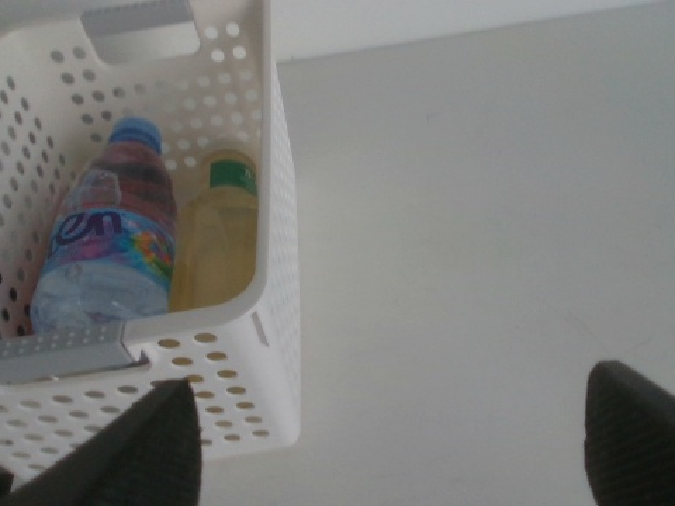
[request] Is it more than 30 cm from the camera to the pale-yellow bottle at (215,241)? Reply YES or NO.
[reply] YES.
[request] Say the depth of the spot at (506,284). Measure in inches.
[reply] 16.0 in.
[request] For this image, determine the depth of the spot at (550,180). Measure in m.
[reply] 0.463 m.
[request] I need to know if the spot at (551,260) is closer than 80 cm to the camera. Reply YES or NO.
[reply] YES.
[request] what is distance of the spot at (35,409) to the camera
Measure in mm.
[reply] 315 mm.
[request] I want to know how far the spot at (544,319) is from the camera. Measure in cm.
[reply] 38.2 cm.
